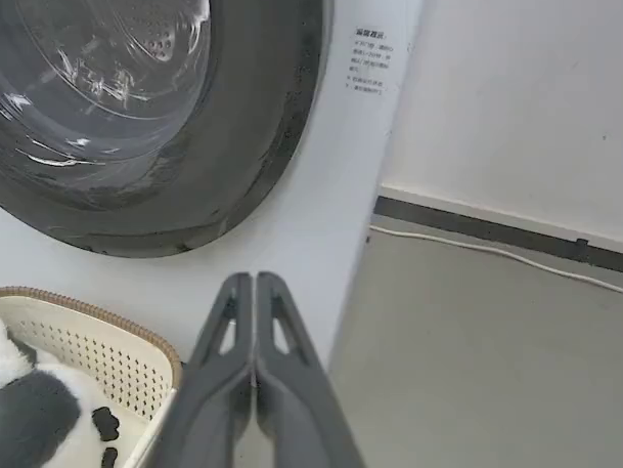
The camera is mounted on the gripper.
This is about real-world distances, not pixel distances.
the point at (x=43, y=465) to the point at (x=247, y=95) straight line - 41 centimeters
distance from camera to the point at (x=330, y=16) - 38 centimeters
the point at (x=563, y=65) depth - 88 centimeters
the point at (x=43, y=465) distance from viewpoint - 46 centimeters
